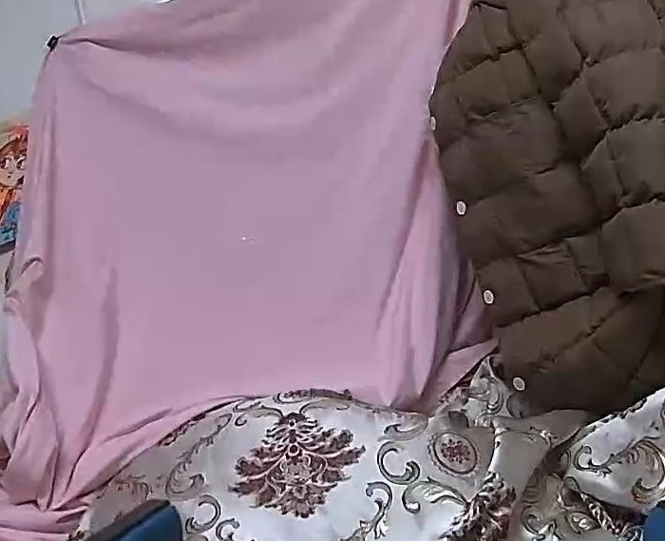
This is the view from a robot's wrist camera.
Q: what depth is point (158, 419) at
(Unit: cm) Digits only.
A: 122.9
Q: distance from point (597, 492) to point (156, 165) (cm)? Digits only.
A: 100.4
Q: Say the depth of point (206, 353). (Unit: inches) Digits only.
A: 50.5
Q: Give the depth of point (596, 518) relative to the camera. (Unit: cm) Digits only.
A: 83.8
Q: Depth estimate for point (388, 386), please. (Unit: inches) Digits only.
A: 50.4
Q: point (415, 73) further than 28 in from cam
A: yep
